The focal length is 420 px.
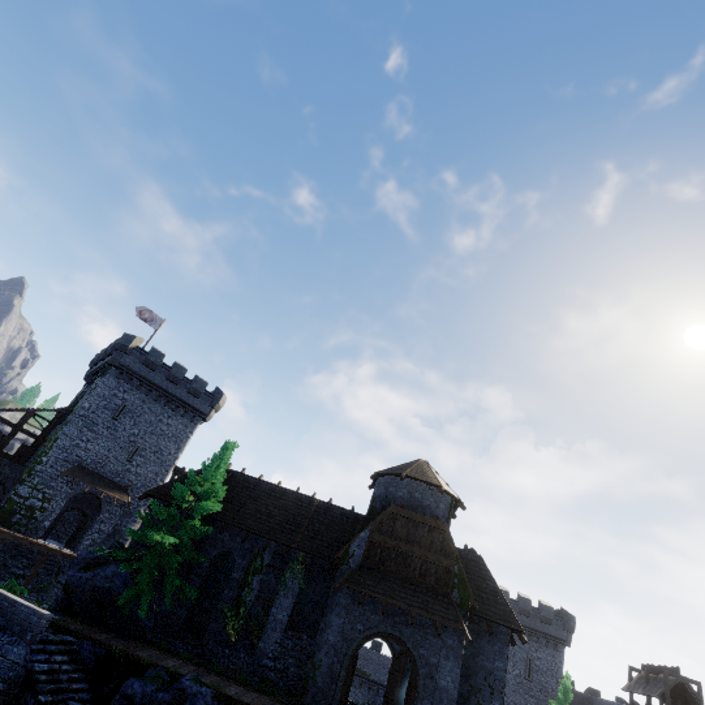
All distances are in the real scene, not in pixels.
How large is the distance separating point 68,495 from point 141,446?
629 centimetres

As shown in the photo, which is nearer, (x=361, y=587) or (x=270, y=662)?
(x=361, y=587)

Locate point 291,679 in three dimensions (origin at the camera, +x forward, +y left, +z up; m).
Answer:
(21.00, 2.87, -15.65)

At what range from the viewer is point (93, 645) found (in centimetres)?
1727

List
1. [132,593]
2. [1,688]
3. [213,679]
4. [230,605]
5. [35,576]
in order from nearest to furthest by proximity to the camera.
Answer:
[1,688] → [213,679] → [132,593] → [230,605] → [35,576]

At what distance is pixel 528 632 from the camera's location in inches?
1925

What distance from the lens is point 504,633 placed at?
869 inches

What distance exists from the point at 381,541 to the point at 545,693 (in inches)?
1627

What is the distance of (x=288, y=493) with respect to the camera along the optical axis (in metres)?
27.3

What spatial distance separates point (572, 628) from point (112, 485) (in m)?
51.4

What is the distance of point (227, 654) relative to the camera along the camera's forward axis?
21.6 m

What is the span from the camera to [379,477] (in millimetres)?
28417

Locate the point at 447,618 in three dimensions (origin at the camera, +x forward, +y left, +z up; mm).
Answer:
(19380, -4328, -11997)

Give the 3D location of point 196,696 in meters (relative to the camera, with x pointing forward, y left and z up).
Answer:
(15.38, 5.38, -11.94)

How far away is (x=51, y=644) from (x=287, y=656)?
1066cm

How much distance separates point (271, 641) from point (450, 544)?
10.2 meters

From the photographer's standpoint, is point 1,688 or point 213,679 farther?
point 213,679

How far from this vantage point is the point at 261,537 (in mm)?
24475

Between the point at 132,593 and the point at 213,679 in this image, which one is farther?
the point at 132,593

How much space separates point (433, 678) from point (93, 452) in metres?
32.0

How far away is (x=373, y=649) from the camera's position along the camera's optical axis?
5460cm

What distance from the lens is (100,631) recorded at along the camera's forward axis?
62.1 feet

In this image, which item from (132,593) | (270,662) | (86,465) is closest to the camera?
(132,593)
